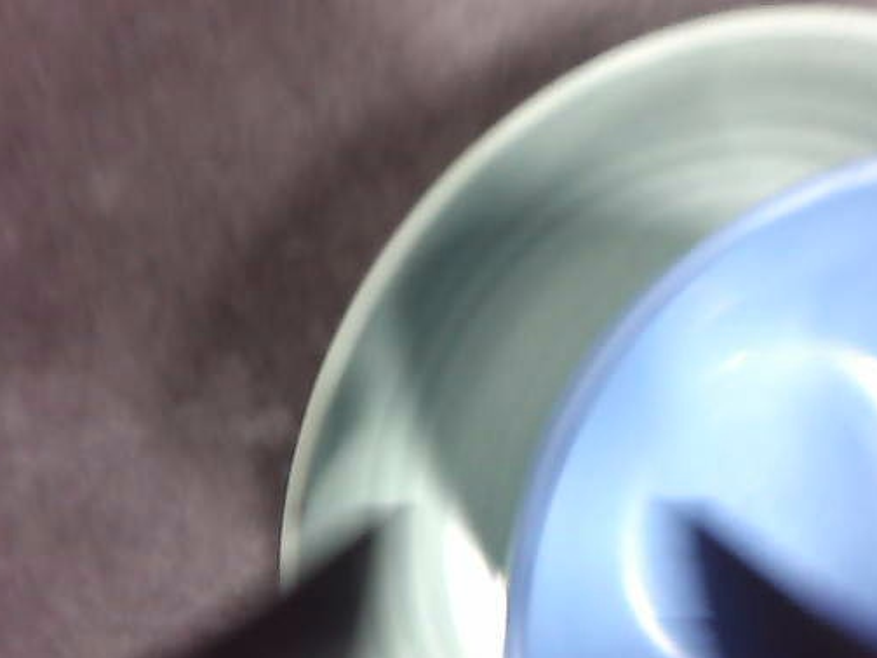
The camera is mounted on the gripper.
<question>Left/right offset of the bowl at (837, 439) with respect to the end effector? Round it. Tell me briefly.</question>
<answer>Approximately 7 centimetres right.</answer>
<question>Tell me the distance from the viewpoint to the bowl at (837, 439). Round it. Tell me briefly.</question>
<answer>I'd say 18 centimetres.</answer>
